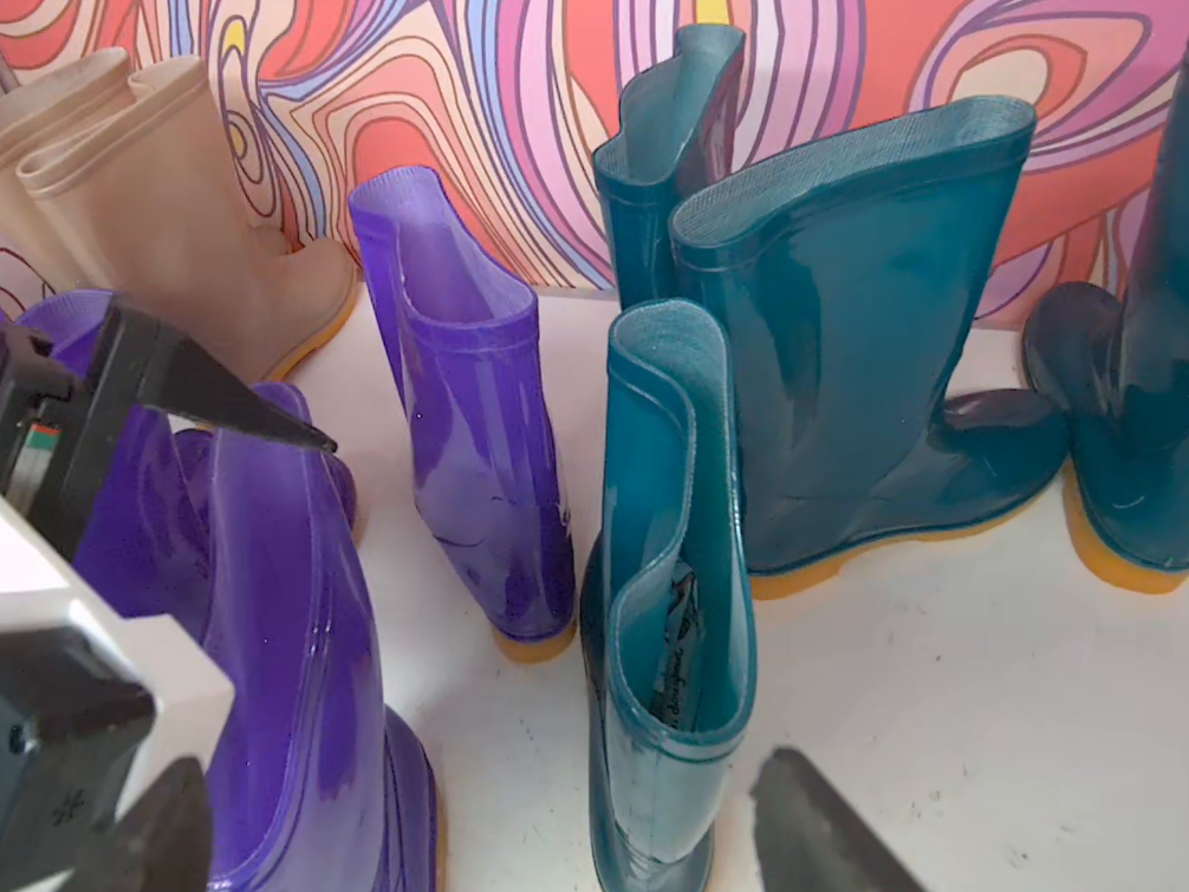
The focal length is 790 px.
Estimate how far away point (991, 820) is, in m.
0.408
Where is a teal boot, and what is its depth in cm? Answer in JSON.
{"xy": [690, 554], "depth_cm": 25.2}
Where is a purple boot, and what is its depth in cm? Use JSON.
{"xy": [454, 307], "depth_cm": 34.3}
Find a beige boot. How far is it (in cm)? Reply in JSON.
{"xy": [131, 189], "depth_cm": 55.6}
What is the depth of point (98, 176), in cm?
53.3
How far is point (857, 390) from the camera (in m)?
0.424
